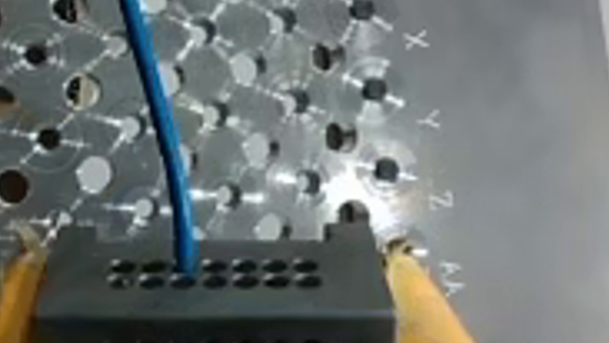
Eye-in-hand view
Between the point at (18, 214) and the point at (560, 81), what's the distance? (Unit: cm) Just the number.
13.8
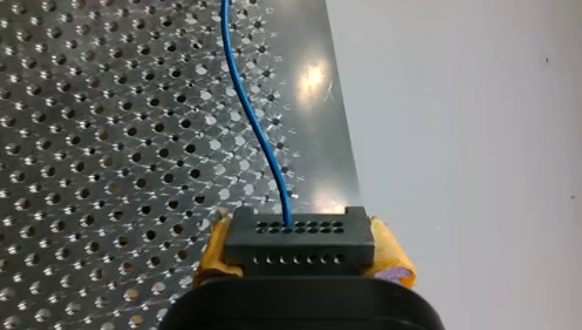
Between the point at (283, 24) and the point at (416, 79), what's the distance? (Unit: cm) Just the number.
12.8
